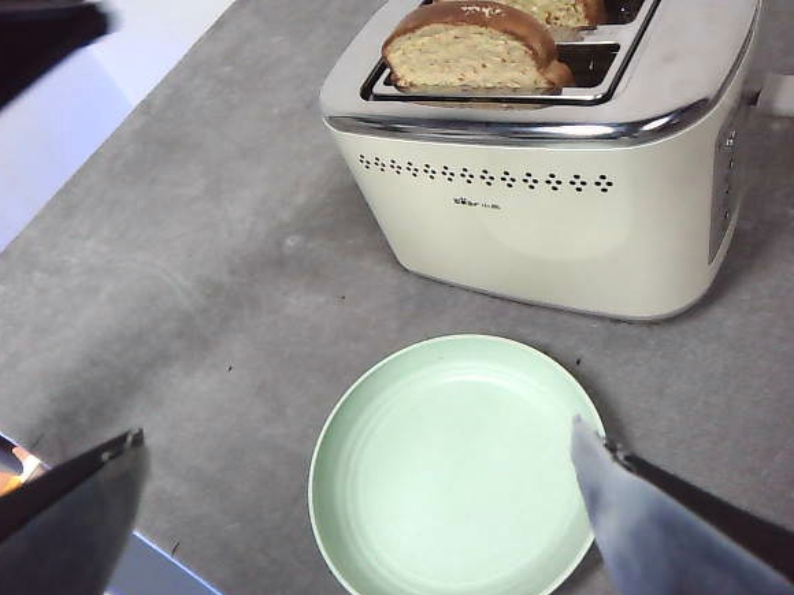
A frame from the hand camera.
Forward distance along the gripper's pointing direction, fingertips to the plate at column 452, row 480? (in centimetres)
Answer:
Approximately 24.0 centimetres.
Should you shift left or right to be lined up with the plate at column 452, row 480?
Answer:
Right.
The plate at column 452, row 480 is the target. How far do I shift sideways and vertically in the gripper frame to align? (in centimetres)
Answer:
5.9 centimetres right, 17.9 centimetres down.
